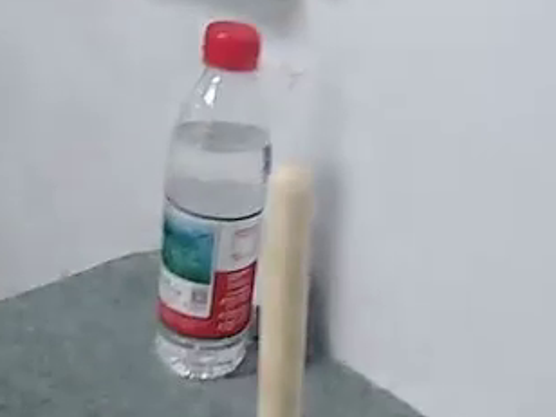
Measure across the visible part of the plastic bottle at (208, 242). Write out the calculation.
Physical span ~ 22.3 cm
Opposite edges: (193, 378), (235, 21)
Span in pixels = sqrt((235 - 193)**2 + (378 - 21)**2) = 359 px
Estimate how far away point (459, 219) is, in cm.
45.9
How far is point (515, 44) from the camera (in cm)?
40.1
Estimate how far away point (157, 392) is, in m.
0.53
